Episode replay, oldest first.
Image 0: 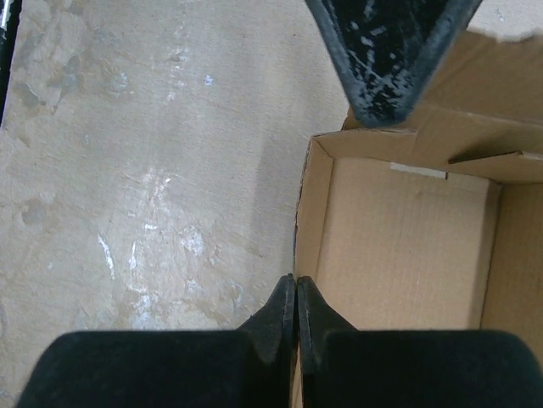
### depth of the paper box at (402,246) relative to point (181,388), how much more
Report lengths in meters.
0.150 meters behind.

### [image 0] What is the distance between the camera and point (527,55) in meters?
Depth: 0.084 meters.

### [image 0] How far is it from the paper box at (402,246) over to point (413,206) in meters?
Somewhere around 0.021 meters.

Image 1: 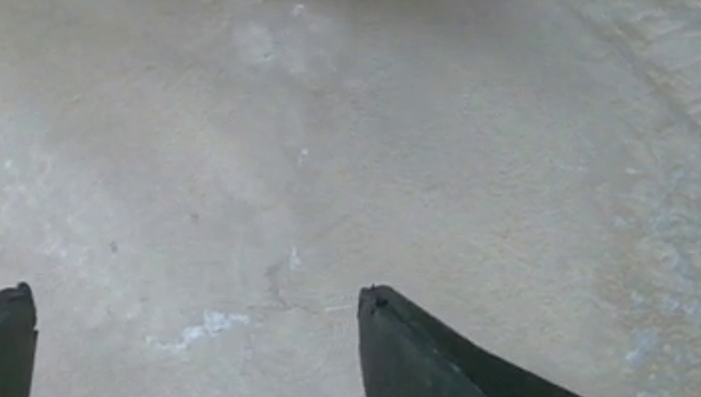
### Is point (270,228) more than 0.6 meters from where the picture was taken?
No.

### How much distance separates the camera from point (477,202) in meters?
That's 0.221 meters.

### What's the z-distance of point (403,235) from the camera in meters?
About 0.225 meters from the camera.

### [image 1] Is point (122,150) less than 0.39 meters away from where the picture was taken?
Yes.

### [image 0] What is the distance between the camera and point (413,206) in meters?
Looks like 0.181 meters.

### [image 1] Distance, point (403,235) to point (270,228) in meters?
Close to 0.035 meters.

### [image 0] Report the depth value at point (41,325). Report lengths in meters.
About 0.190 meters.

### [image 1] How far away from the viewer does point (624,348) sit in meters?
It's roughly 0.214 meters from the lens.

